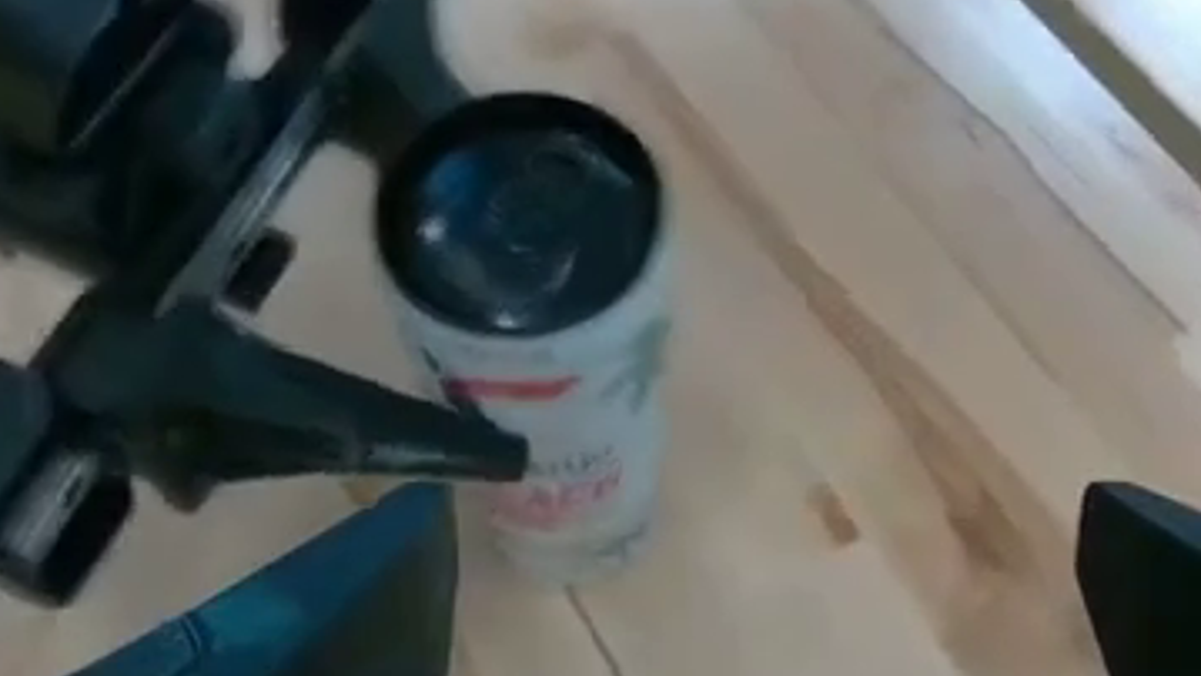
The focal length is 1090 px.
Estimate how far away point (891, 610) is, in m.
0.331
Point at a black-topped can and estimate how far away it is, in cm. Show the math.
Pixel: (523, 199)
Edges: (409, 344), (666, 331)
Apparent span = sqrt((666 - 409)^2 + (344 - 331)^2) = 257 px
Real span: about 5.2 cm
Depth = focal length * real span / apparent span = 1090 * 5.2 / 257 = 22.1 cm
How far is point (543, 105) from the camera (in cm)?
21.8
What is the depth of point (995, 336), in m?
0.381
